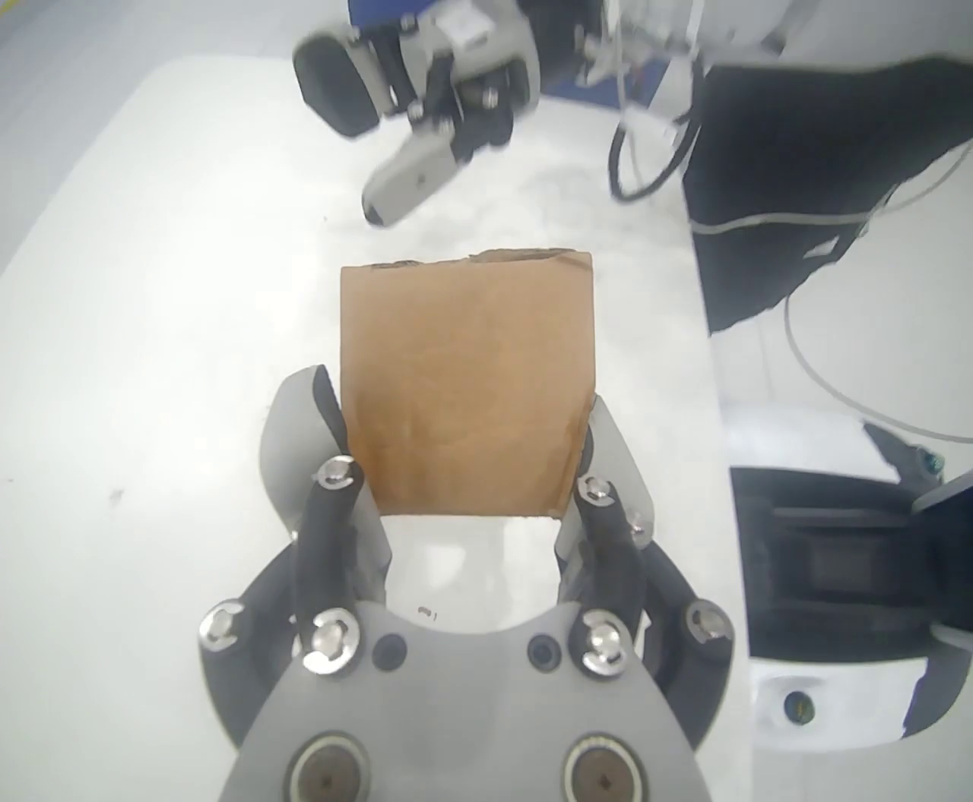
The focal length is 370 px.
Would the cardboard go between two walls 0.032 m apart? Write 1 for yes and 0 for no.

0

What depth does the camera see the cardboard at in m? Digits only.

0.106

